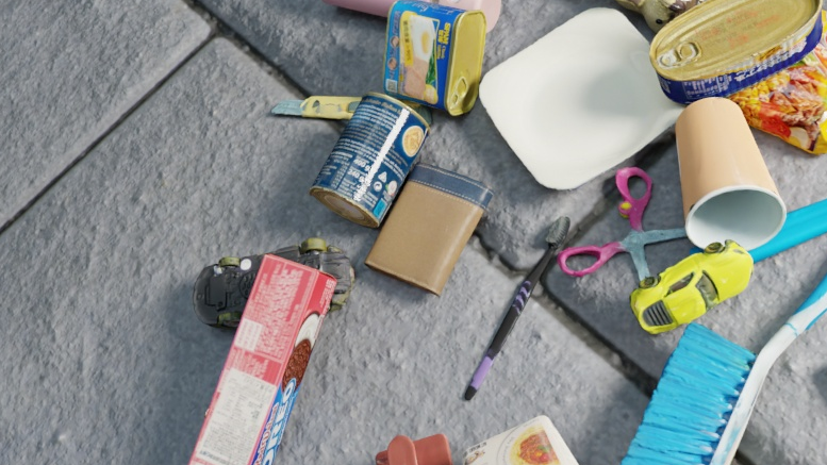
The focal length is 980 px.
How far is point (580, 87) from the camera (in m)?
0.902
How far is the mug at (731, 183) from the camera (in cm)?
81.9
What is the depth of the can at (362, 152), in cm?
93.8
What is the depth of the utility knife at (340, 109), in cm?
101.5
